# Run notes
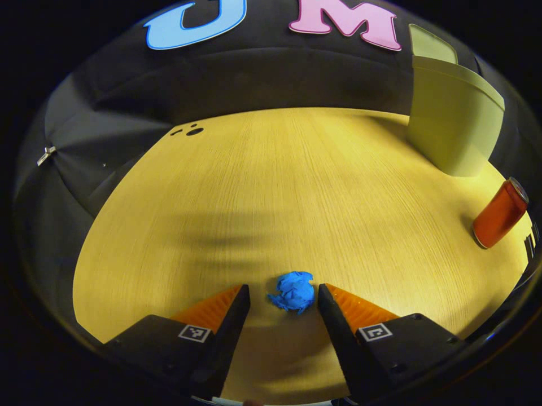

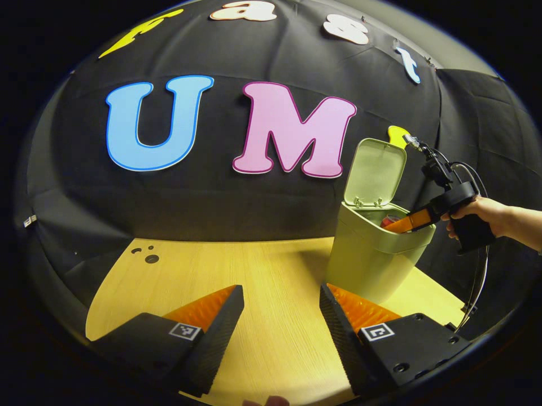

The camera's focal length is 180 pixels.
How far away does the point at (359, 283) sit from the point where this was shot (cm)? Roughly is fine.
It's 34 centimeters away.
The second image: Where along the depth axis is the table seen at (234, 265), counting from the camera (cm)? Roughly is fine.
That's 54 centimeters.
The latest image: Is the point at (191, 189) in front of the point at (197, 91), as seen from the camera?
no
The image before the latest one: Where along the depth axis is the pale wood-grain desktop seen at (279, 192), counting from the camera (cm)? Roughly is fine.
The depth is 23 centimeters.
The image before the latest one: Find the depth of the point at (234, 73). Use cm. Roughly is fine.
Around 36 centimeters.
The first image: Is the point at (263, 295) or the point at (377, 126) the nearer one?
It's the point at (263, 295).
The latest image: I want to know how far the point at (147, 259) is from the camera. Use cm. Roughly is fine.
48 centimeters from the camera.
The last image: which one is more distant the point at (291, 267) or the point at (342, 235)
The point at (291, 267).
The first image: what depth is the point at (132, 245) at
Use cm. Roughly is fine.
I'd say 19 centimeters.
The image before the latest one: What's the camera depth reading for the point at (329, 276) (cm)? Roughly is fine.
Estimated at 15 centimeters.
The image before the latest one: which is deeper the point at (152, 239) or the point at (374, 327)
The point at (152, 239) is further.
